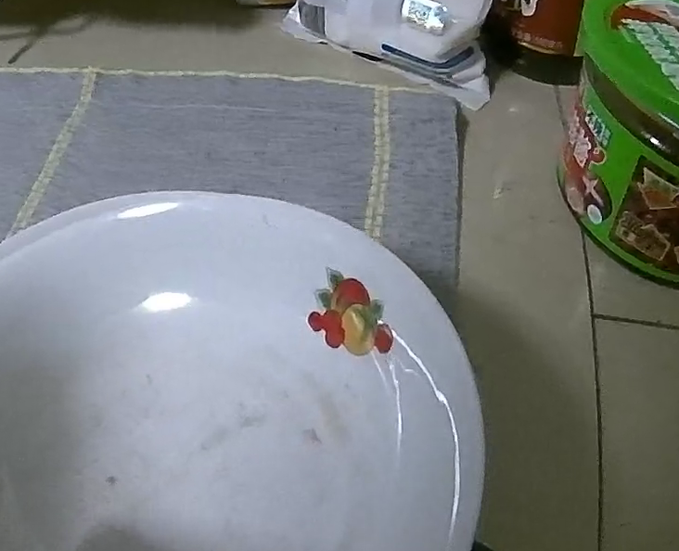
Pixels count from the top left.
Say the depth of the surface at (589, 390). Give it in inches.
9 in.
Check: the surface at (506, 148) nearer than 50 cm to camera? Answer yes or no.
Yes.
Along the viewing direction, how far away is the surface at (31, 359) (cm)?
18 cm.
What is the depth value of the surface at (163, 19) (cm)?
36 cm.
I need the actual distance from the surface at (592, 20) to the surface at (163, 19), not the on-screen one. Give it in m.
0.24 m.
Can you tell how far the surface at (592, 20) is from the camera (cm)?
23 cm.
